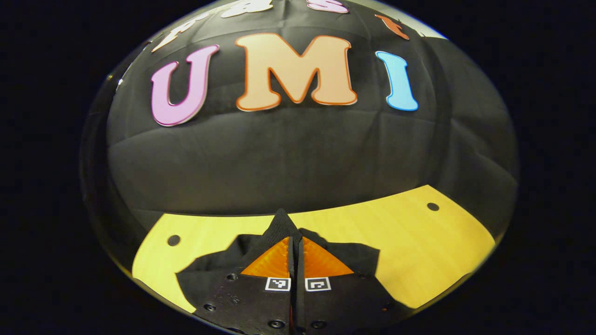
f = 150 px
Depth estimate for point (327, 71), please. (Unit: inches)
12.8

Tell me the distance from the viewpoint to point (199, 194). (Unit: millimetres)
399

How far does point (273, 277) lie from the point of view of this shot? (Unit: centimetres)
6.5

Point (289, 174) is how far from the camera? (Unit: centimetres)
43.6

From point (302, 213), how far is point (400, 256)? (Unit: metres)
0.326

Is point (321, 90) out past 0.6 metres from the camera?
no

